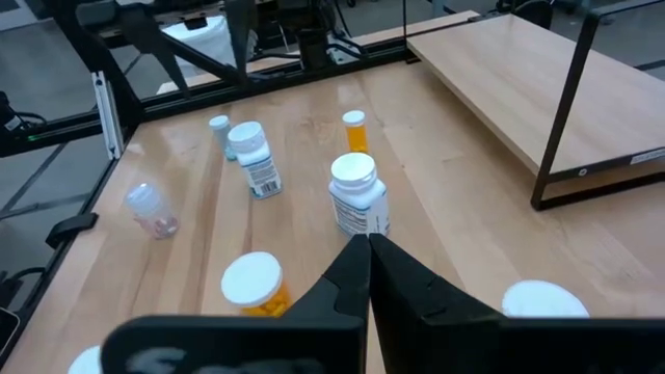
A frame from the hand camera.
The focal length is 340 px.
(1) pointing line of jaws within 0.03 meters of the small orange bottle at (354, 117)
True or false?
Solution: True.
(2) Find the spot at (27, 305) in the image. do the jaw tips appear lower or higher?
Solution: Higher.
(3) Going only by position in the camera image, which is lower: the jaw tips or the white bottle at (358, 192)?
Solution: The jaw tips.
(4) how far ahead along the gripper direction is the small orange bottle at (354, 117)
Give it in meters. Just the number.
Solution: 0.304
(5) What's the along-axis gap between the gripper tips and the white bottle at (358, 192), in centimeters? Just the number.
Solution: 17.3
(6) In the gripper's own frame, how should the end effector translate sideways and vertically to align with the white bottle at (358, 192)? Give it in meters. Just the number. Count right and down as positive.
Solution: [0.011, 0.049]
